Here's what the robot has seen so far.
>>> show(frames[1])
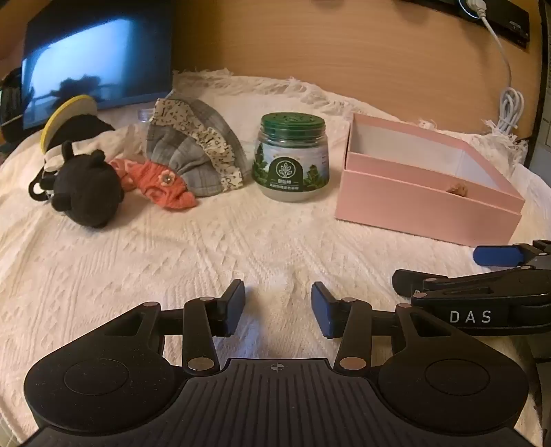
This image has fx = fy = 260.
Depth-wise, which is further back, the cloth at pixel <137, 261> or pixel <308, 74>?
Pixel <308, 74>.

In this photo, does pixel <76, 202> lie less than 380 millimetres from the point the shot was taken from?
Yes.

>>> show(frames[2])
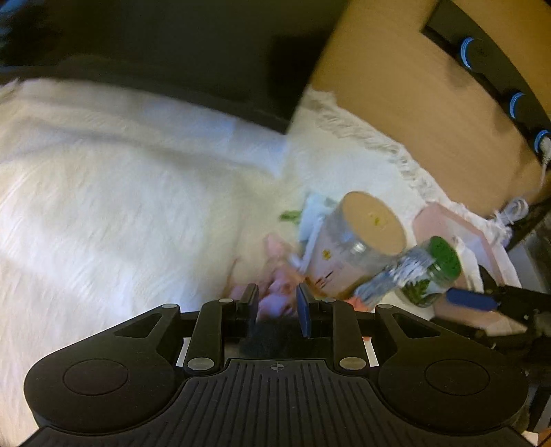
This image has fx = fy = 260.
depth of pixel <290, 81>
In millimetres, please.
About 241 millimetres.

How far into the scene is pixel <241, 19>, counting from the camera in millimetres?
About 193 millimetres.

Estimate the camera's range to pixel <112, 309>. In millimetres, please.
About 157 millimetres.

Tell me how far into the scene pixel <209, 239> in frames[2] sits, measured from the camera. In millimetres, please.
About 211 millimetres.

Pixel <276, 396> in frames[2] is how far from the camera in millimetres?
About 50 millimetres.

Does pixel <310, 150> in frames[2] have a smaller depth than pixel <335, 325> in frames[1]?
No.

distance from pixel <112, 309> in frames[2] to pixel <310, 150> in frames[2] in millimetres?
About 302 millimetres.

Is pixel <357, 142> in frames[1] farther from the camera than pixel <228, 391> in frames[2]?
Yes.

